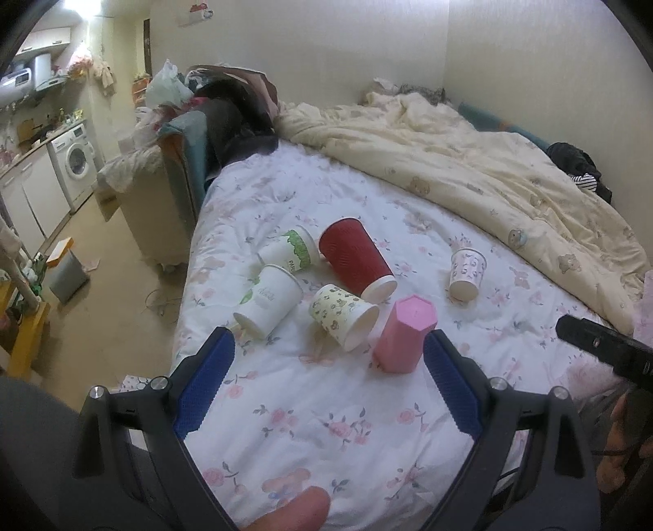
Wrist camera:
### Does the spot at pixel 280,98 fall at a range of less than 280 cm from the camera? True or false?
true

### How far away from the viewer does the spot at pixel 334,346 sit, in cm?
Roughly 31.7 cm.

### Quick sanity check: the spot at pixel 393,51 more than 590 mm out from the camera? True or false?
true

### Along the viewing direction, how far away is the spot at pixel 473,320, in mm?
Around 355 mm.

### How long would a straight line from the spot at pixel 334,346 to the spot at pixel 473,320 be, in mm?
About 234 mm.

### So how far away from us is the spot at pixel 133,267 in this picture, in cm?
Depth: 101.2 cm.

